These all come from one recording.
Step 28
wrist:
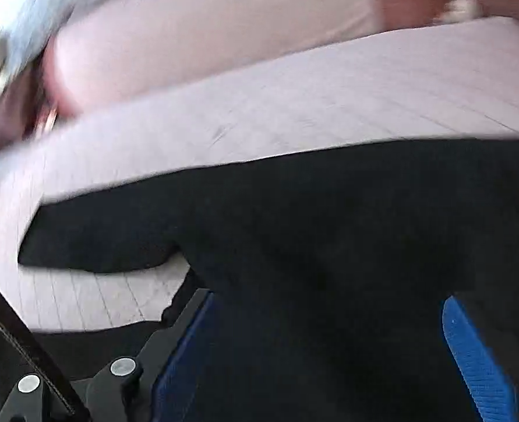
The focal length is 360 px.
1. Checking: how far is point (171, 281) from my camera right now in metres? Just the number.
0.300
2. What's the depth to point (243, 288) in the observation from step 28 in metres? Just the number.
0.264
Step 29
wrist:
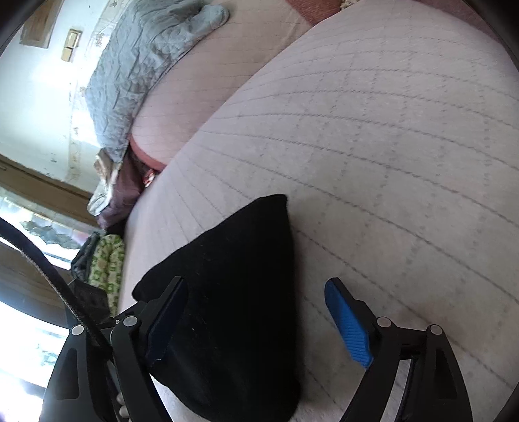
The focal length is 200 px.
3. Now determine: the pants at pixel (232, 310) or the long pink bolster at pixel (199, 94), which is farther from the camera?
long pink bolster
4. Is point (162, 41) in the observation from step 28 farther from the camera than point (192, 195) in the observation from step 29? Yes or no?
Yes.
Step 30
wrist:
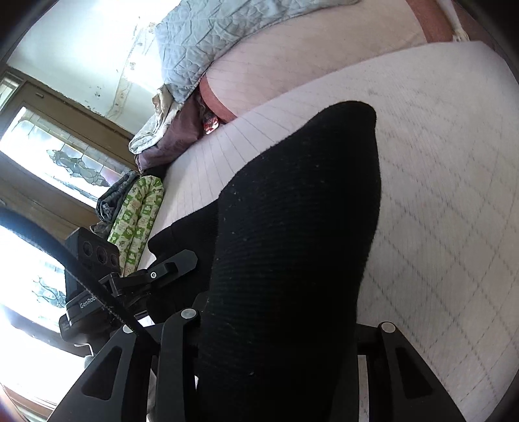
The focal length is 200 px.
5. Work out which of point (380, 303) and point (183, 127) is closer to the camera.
point (380, 303)
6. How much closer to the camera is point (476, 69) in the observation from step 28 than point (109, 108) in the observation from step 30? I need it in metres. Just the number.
0.635
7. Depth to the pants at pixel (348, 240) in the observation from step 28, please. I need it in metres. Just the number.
0.261
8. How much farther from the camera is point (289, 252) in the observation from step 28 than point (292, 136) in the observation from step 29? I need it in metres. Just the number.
0.074
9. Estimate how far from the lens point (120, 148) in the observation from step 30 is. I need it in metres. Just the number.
1.119
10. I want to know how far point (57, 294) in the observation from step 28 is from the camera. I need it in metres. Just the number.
0.346
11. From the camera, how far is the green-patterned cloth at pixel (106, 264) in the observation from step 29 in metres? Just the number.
0.636
